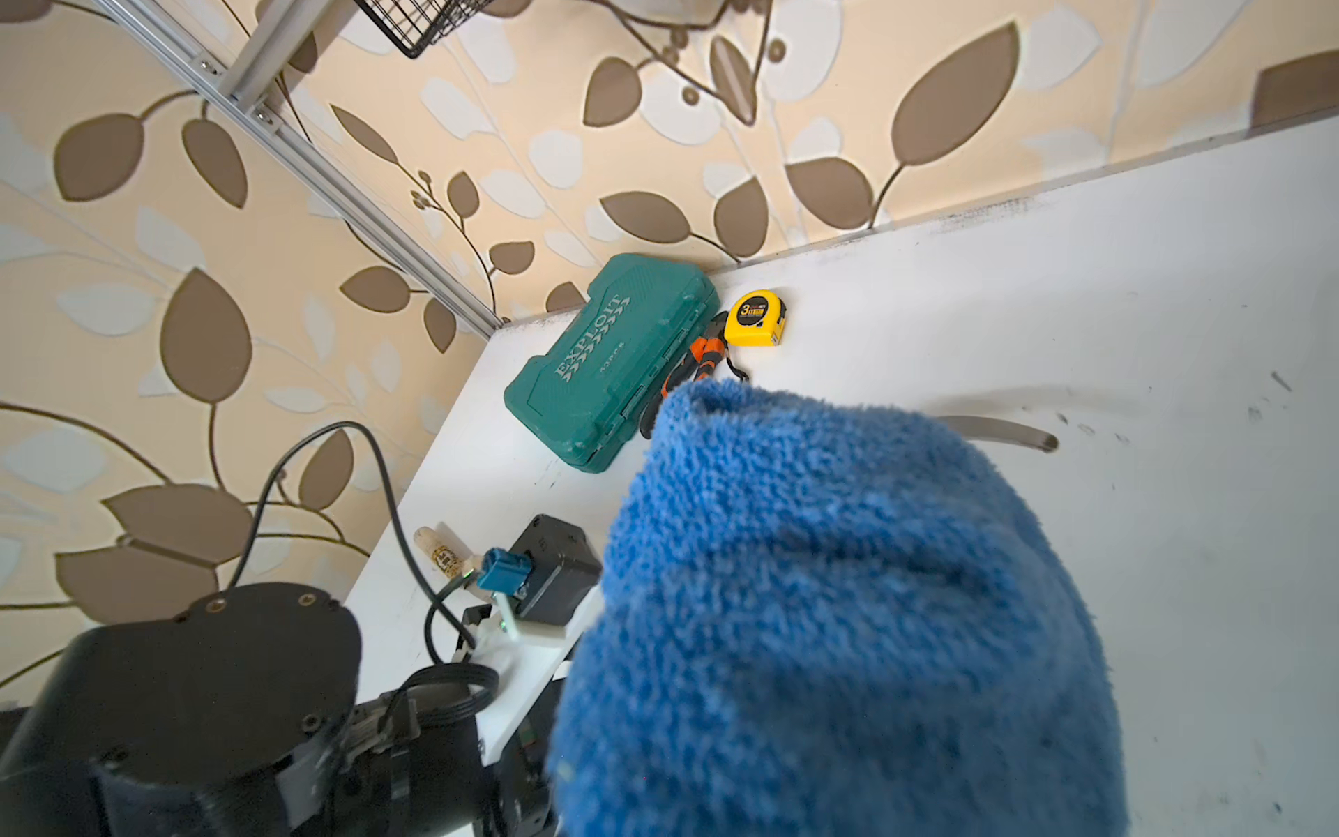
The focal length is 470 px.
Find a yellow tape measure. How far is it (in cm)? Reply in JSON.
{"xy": [755, 323], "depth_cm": 46.6}
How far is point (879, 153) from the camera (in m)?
0.447
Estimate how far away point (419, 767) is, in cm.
21.1
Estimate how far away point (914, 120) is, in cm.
41.7
